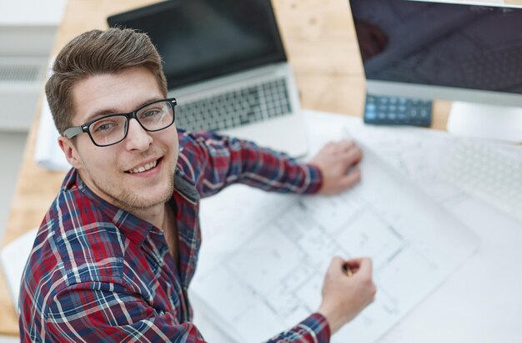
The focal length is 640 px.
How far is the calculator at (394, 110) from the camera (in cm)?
129.9
